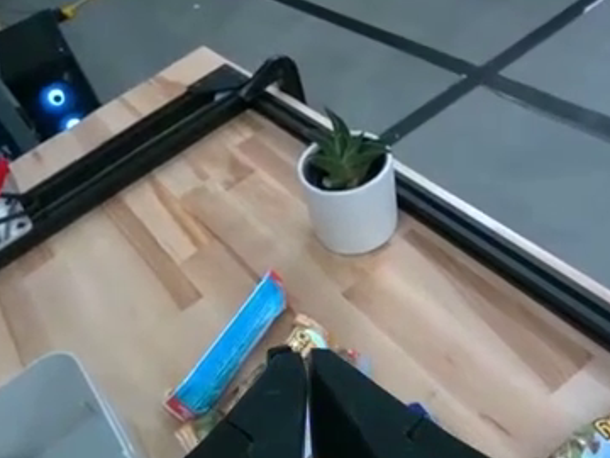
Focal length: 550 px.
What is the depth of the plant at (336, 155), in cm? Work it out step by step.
Real size ~ 4.7 cm
Opposite edges: (317, 143), (368, 175)
Apparent size = sqrt((368 - 317)**2 + (175 - 143)**2) = 60 px
Depth = focal length * real size / apparent size = 550 * 4.7 / 60 = 43.1 cm
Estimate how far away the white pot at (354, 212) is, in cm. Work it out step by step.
Real size ~ 7.1 cm
Opposite edges: (308, 201), (396, 195)
Apparent size = sqrt((396 - 308)**2 + (201 - 195)**2) = 88 px
Depth = focal length * real size / apparent size = 550 * 7.1 / 88 = 44.4 cm
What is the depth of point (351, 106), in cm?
203.6
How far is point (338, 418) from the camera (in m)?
0.081
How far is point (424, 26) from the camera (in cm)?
223.8
